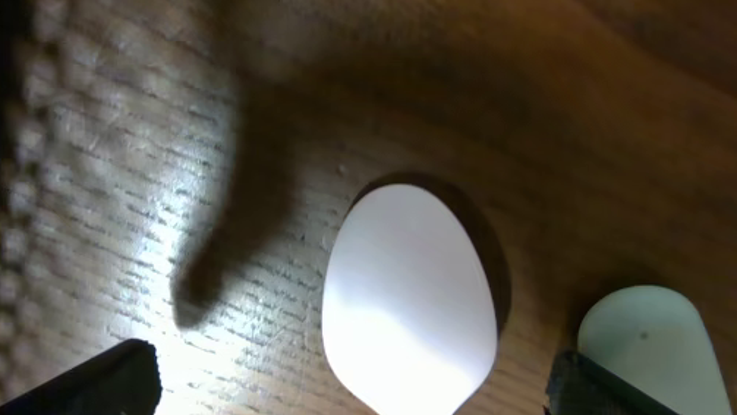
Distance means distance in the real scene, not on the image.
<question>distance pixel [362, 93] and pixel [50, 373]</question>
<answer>Roughly 10.2 cm.</answer>
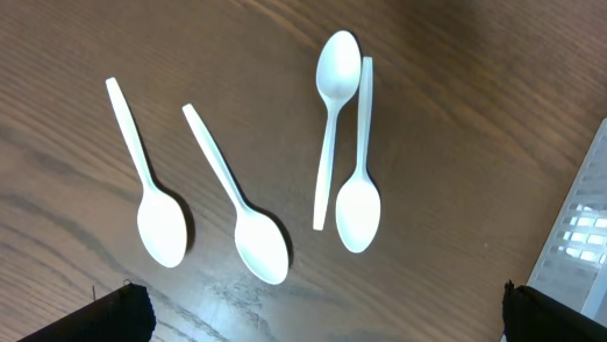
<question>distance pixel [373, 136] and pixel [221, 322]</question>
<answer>Roughly 20.4 cm.</answer>
